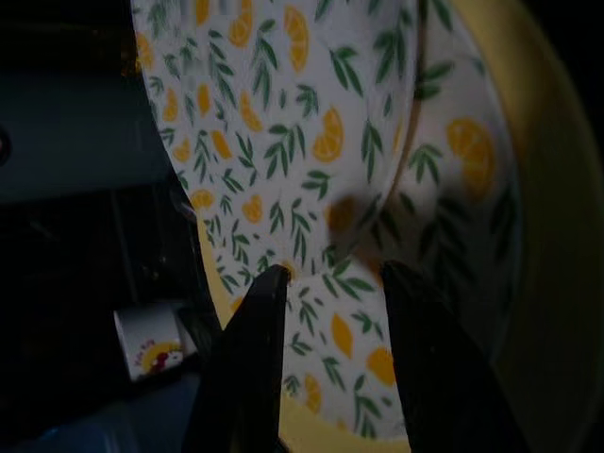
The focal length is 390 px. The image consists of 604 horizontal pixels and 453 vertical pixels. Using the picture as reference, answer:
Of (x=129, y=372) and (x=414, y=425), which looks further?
(x=129, y=372)

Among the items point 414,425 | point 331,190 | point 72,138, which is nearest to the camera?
point 414,425

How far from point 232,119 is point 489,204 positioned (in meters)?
0.114

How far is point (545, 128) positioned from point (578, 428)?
0.196ft

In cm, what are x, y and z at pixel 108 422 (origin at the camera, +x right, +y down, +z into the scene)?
(-19.9, 19.9, 37.7)

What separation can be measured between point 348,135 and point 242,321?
0.064m

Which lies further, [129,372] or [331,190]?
[129,372]

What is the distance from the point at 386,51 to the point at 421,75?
13 mm

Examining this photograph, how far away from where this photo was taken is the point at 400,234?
10.9 cm

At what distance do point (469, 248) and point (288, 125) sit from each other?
7.7 cm

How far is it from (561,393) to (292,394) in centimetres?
12.7

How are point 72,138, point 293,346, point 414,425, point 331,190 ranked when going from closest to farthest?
point 414,425 < point 331,190 < point 293,346 < point 72,138

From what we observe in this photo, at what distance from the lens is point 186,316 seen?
430 millimetres

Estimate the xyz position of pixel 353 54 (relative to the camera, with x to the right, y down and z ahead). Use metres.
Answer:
(0.013, -0.047, 0.107)

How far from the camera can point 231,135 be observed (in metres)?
0.169

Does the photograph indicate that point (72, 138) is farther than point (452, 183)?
Yes

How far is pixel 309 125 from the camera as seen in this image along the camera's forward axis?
130 mm

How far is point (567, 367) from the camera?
0.076 meters

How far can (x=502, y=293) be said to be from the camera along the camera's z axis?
85 millimetres

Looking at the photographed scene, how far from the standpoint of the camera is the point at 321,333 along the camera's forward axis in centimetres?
15.5

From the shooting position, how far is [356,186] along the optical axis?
0.380 ft

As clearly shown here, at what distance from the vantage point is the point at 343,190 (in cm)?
12.1

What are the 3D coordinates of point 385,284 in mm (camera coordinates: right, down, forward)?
(20, 16, 101)
